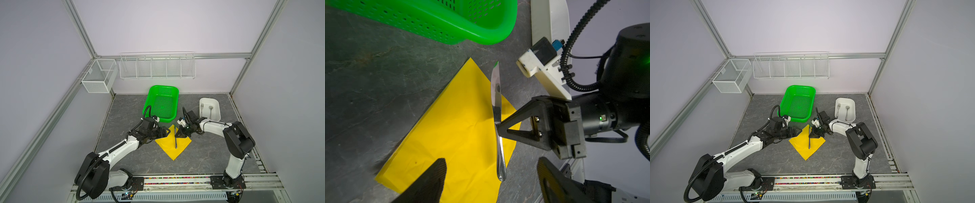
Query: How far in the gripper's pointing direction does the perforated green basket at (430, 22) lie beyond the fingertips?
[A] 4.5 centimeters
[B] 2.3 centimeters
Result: [A] 4.5 centimeters
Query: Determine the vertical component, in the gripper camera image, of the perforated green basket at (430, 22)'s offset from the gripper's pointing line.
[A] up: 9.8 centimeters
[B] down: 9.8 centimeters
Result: [A] up: 9.8 centimeters
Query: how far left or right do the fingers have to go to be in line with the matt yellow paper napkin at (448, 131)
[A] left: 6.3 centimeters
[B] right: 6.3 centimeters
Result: [A] left: 6.3 centimeters
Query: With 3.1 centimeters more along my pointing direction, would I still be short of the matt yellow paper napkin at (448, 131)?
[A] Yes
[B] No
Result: [A] Yes
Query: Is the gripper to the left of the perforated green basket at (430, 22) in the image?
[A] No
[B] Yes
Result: [A] No
